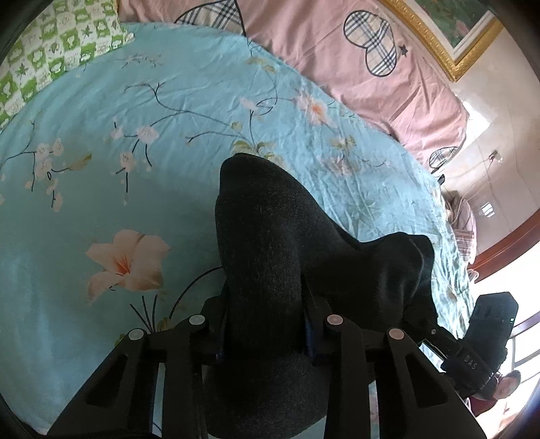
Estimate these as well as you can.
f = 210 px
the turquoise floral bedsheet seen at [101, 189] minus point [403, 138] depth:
-16 inches
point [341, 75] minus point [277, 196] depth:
12 inches
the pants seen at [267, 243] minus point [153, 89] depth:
-5 inches
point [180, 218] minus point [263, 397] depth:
4 inches
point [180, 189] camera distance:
7 inches
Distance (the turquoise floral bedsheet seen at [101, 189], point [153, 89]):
7 inches
